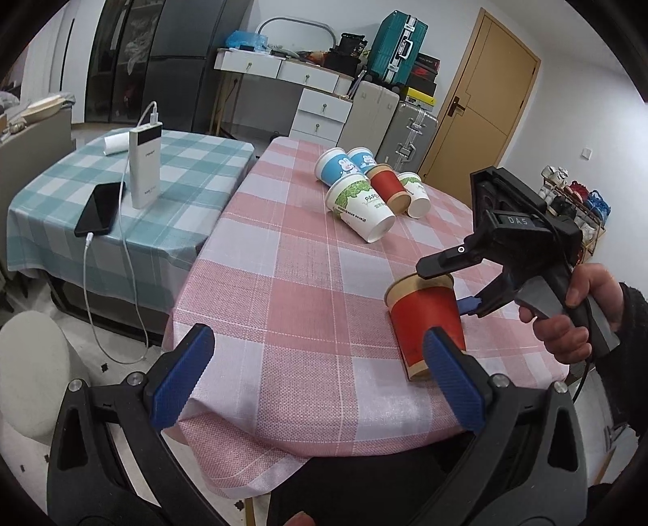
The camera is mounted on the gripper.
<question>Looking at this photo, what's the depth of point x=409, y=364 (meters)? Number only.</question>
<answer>0.216</answer>
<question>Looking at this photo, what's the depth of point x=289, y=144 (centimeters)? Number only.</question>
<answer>68.3</answer>
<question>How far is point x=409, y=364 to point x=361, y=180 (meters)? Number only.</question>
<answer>0.289</answer>
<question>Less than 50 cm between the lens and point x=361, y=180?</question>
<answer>yes</answer>
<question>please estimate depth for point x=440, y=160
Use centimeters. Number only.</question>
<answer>284.9</answer>
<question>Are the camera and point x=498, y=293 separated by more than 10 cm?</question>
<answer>yes</answer>
